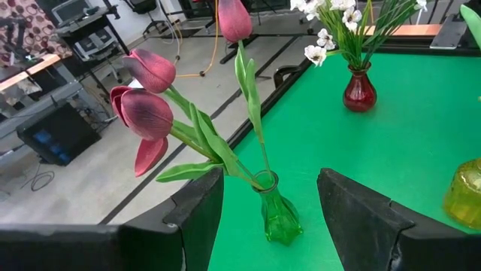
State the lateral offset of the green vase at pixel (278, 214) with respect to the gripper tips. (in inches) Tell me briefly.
About 1.5 in to the right.
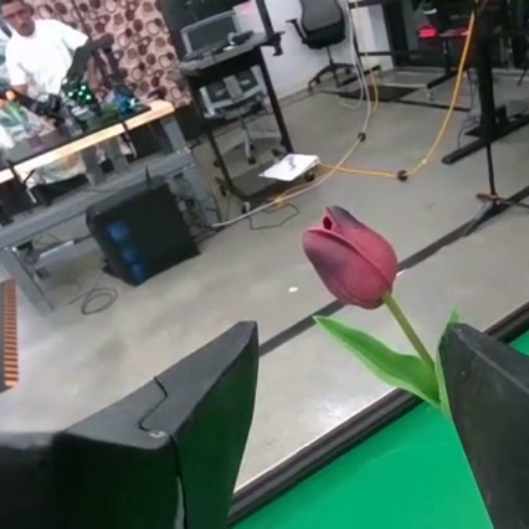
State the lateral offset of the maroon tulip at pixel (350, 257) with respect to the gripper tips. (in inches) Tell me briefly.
About 0.4 in to the right.
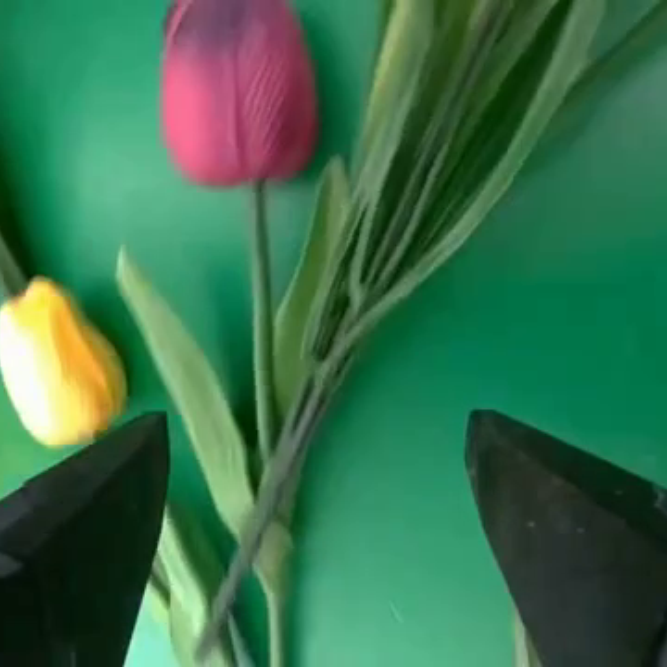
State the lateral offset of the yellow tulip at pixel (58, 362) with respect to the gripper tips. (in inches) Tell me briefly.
About 2.9 in to the left.
